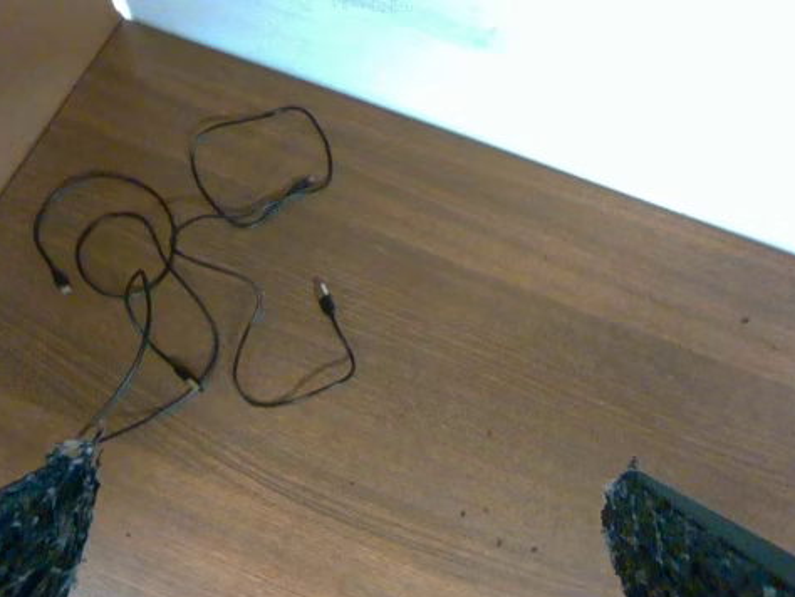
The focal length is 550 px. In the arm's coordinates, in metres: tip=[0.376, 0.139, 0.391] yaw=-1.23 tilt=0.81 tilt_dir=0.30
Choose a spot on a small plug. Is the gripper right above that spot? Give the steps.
Small plug: pixel (327, 304)
Where the gripper would land: (336, 501)
Gap right in the picture ~ -0.012 m
Gap up in the picture ~ 0.181 m
Picture right, in the arm's axes = (cos(yaw), sin(yaw)) = (cos(-1.23), sin(-1.23)) = (0.334, -0.942)
Picture up, in the arm's axes = (-sin(yaw), cos(yaw)) = (0.942, 0.334)
Move = gap right * picture right + gap up * picture up = -0.012 * (0.334, -0.942) + 0.181 * (0.942, 0.334) = (0.166, 0.072) m
Target = tip + move = (0.376, 0.139) + (0.166, 0.072) = (0.542, 0.211) m
Length of the move = sqrt(0.166**2 + 0.072**2) = 0.181 m
Lined up (within 0.02 m)? 0.181 >= 0.02, so no
